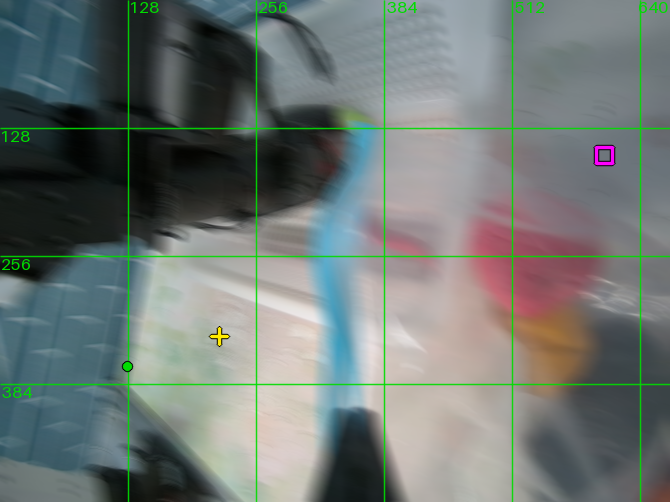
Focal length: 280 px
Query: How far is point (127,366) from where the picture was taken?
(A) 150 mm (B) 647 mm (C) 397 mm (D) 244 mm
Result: B
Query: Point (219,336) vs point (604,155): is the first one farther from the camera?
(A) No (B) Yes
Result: B
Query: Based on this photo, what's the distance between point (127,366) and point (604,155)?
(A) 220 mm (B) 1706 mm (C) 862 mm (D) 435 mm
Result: C
